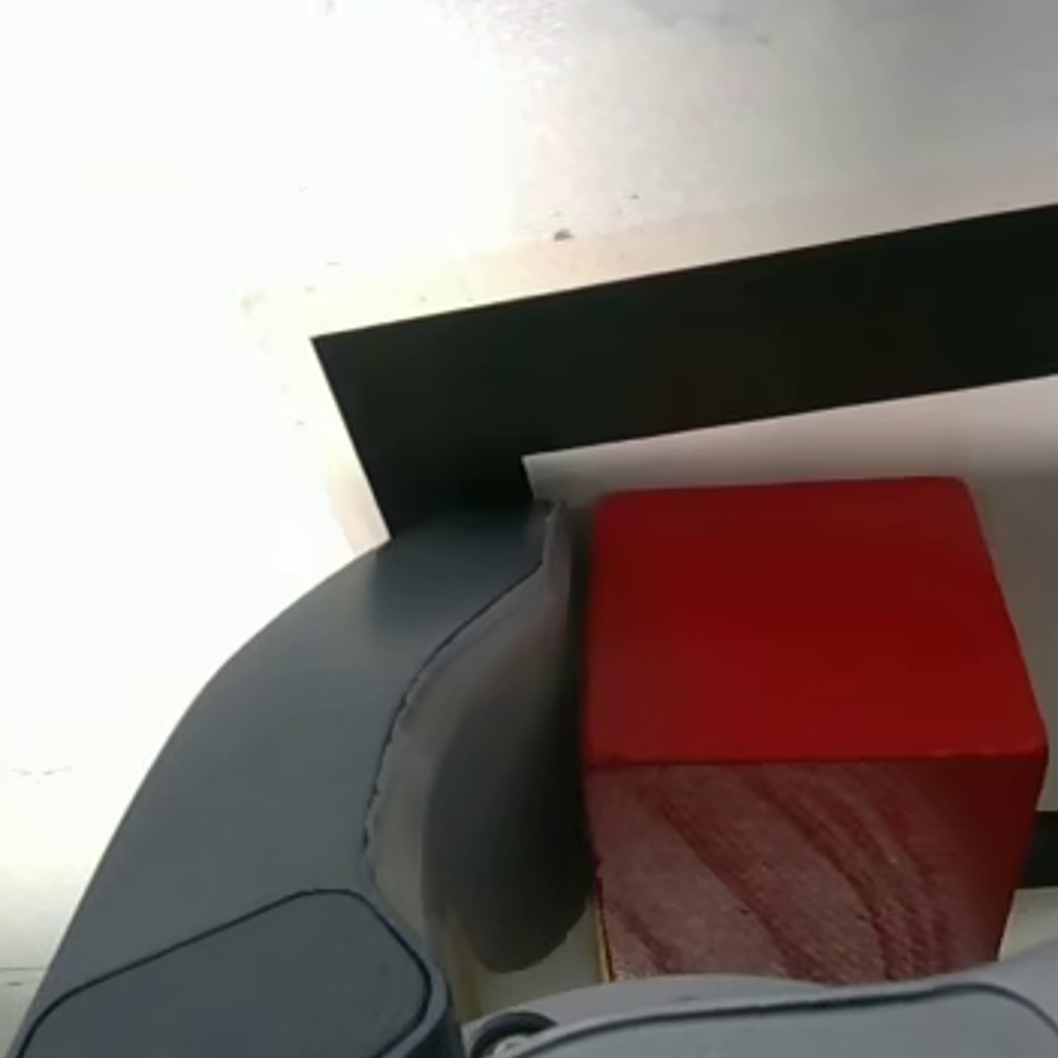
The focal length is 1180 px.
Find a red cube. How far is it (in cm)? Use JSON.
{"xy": [818, 749], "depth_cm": 10.3}
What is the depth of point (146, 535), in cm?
14.2
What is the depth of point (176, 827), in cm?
8.2
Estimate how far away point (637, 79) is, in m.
0.103
